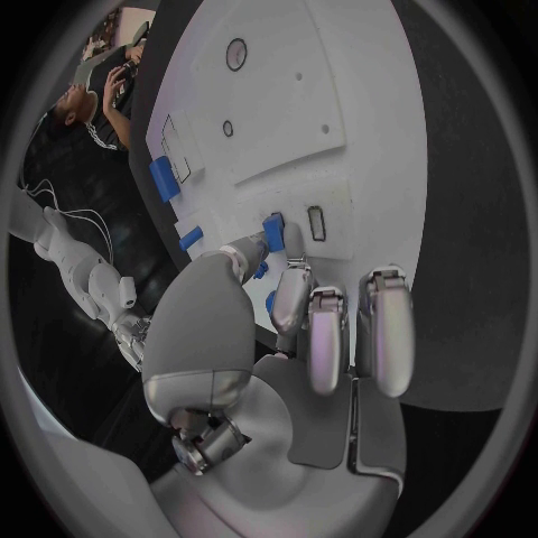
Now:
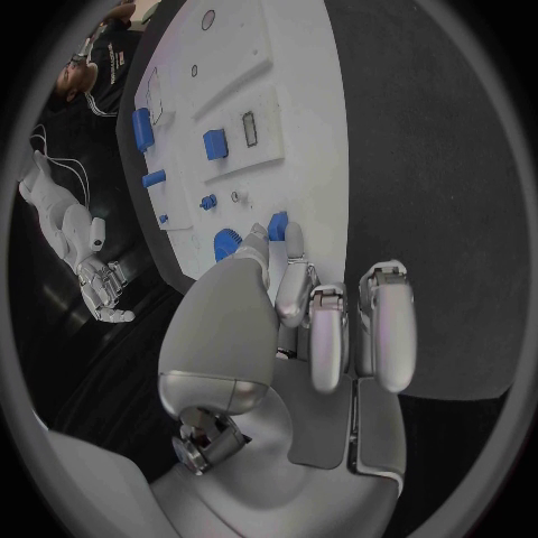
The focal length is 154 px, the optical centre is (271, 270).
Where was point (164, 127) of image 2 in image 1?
[191, 180]
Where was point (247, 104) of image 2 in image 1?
[313, 196]
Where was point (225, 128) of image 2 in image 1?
[283, 212]
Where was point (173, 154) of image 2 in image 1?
[209, 213]
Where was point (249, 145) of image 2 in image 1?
[315, 238]
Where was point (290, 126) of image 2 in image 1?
[364, 228]
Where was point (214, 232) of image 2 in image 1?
[265, 292]
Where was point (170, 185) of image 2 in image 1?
[210, 242]
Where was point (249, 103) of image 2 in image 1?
[317, 196]
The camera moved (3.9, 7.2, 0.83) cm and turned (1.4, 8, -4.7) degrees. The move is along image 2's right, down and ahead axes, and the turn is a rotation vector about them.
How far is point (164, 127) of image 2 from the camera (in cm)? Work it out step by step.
In image 1: (191, 180)
Lens distortion: too large to triangulate
Depth by eye ≈ 16.5 cm
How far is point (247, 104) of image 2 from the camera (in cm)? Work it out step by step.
In image 1: (313, 196)
Lens distortion: too large to triangulate
Depth by eye ≈ 9.7 cm
